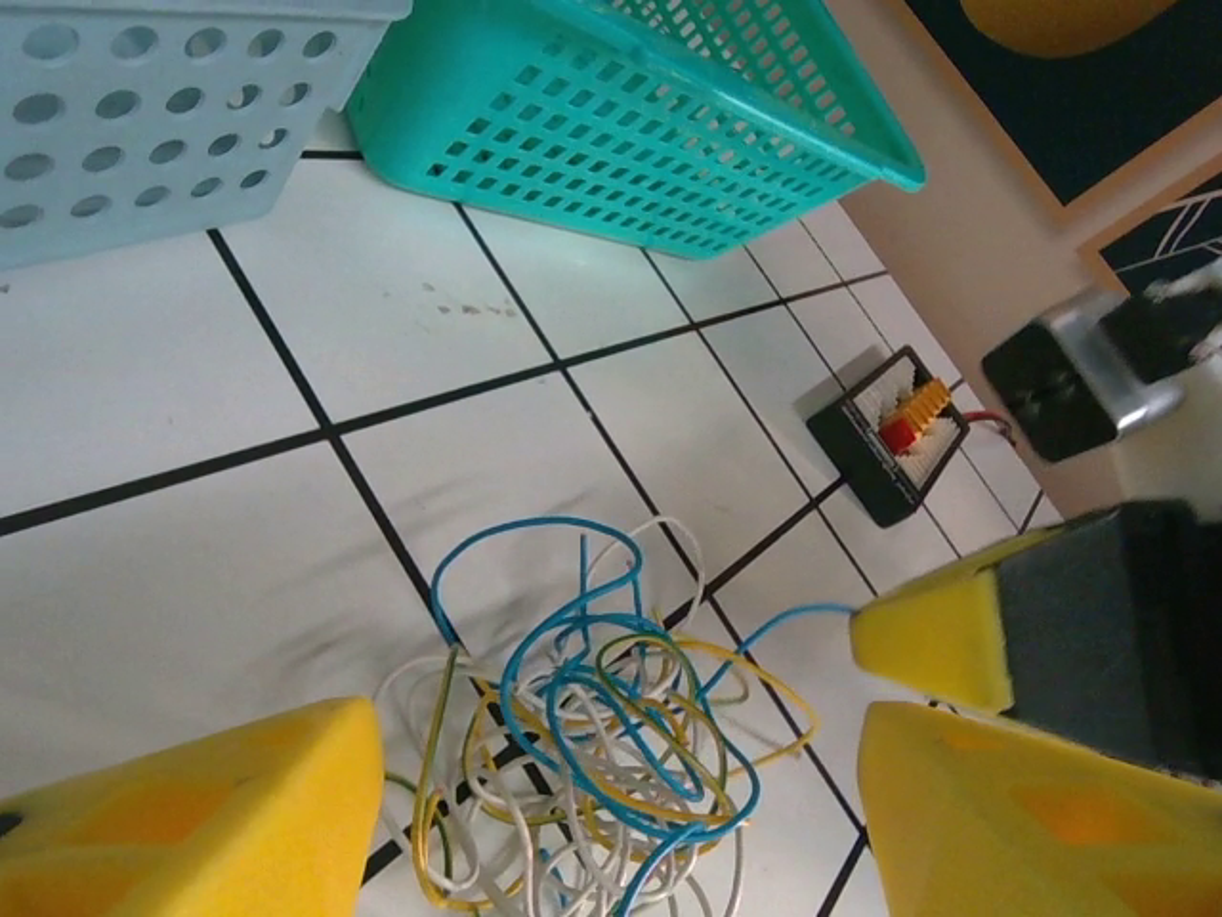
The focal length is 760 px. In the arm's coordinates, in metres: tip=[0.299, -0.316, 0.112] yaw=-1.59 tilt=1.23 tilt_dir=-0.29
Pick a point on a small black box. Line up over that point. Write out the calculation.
Small black box: at (883, 436)
Spot straight below the gripper: (320, 868)
Gap right in the image ~ 0.233 m
Gap up in the image ~ 0.223 m
Image right, in the arm's axes = (cos(yaw), sin(yaw)) = (cos(-1.59), sin(-1.59)) = (-0.019, -1.000)
Image up, in the arm's axes = (-sin(yaw), cos(yaw)) = (1.000, -0.019)
Move = gap right * image right + gap up * image up = 0.233 * (-0.019, -1.000) + 0.223 * (1.000, -0.019) = (0.219, -0.237) m
New position = tip + move = (0.299, -0.316) + (0.219, -0.237) = (0.518, -0.553) m
Length of the move = sqrt(0.219**2 + (-0.237)**2) = 0.323 m
Lined up to begin with (within 0.02 m)? 0.323 >= 0.02, so no
